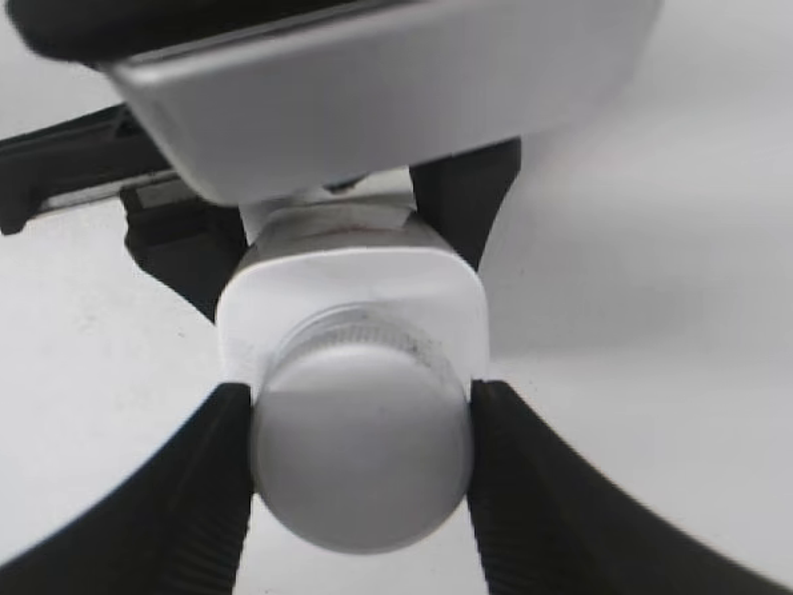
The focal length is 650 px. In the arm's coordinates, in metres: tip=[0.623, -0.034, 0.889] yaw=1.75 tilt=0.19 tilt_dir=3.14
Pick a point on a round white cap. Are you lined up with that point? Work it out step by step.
Round white cap: at (360, 447)
Spot straight below the gripper: (363, 432)
Offset right in the image ≈ -0.001 m
Offset up in the image ≈ 0.004 m
Image right, in the arm's axes = (cos(yaw), sin(yaw)) = (cos(1.75), sin(1.75)) = (-0.178, 0.984)
Image up, in the arm's axes = (-sin(yaw), cos(yaw)) = (-0.984, -0.178)
Move = offset right * image right + offset up * image up = -0.001 * (-0.178, 0.984) + 0.004 * (-0.984, -0.178) = (-0.004, -0.002) m
Target = tip + move = (0.623, -0.034) + (-0.004, -0.002) = (0.619, -0.036) m
Distance to move = sqrt((-0.004)^2 + (-0.002)^2) = 0.004 m
Lined up (within 0.02 m)? 0.004 < 0.02, so yes
